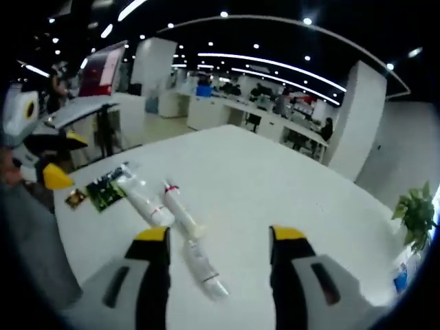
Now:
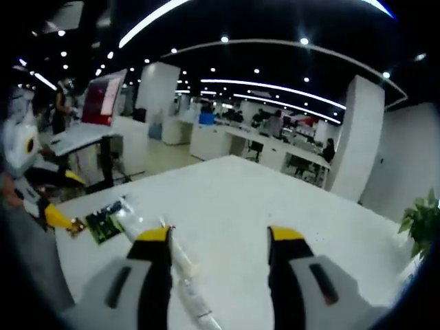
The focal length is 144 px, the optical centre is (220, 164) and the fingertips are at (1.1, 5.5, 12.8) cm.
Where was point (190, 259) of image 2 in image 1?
[195, 220]
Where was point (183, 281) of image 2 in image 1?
[188, 242]
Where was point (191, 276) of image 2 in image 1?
[196, 237]
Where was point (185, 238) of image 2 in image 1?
[189, 199]
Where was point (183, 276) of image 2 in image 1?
[188, 238]
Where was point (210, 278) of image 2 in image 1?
[215, 240]
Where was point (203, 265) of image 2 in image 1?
[208, 227]
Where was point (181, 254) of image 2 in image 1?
[185, 214]
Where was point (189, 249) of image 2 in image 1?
[193, 209]
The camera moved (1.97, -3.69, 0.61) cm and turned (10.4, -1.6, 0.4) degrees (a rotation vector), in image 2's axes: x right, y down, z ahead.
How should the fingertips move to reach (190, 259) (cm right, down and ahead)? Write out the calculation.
In image 1: (195, 220)
Lens distortion: too large to triangulate
Estimated depth ≈ 26.5 cm
Right of the camera ≈ -6.5 cm
Down from the camera ≈ 21.1 cm
From the fingertips = (right, down, depth) - fingertips = (-6.5, 21.1, 26.5) - (1.1, 5.5, 12.8) = (-7.6, 15.6, 13.7) cm
Between the fingers? no
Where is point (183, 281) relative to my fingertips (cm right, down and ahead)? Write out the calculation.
In image 1: (188, 242)
Lens distortion: too large to triangulate
Estimated depth ≈ 18.9 cm
Right of the camera ≈ -6.7 cm
Down from the camera ≈ 21.2 cm
From the fingertips = (right, down, depth) - fingertips = (-6.7, 21.2, 18.9) - (1.1, 5.5, 12.8) = (-7.8, 15.7, 6.1) cm
Between the fingers? no
